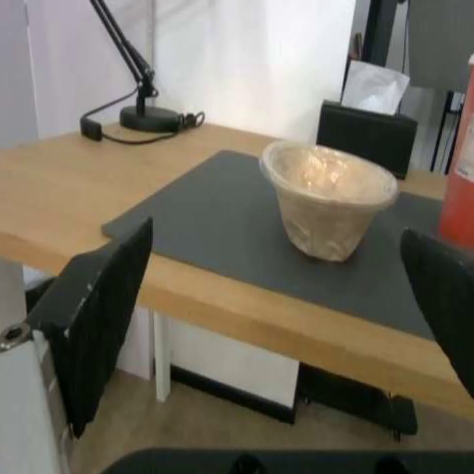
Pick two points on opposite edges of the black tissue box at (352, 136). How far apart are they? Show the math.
Physical size ≈ 19.6 cm
Endpoints: (318, 129), (412, 149)
Size in the image = √((412 − 318)² + (149 − 129)²) = 96 px
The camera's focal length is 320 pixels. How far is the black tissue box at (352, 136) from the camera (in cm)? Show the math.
Depth = focal length × physical size / size in the image = 320 × 19.6 / 96 = 65.3 cm
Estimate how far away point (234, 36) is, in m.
0.852
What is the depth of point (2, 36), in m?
0.878
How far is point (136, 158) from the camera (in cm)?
56.2
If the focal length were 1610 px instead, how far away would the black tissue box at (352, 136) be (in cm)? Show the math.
Depth = focal length × physical size / size in the image = 1610 × 19.6 / 96 = 328.7 cm
